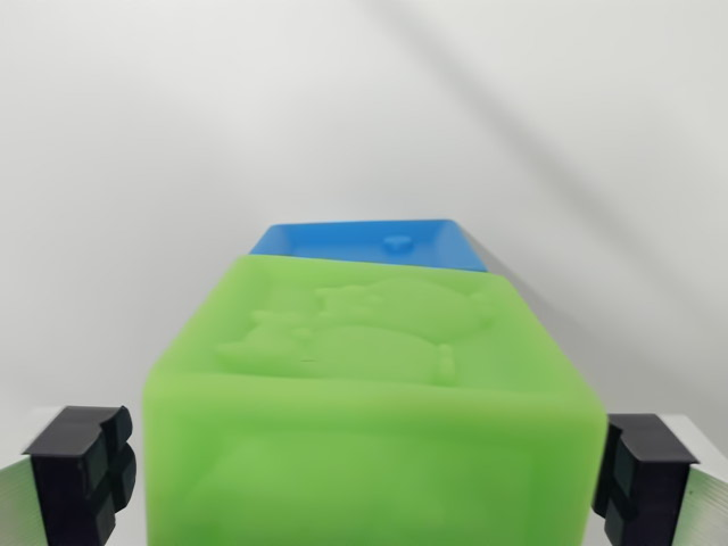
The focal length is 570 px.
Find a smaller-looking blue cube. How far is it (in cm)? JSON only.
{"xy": [430, 243], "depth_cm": 14.6}
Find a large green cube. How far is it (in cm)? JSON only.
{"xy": [334, 403], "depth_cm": 6.6}
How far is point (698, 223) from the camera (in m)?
0.17
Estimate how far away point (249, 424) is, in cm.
6.6
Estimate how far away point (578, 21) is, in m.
0.15
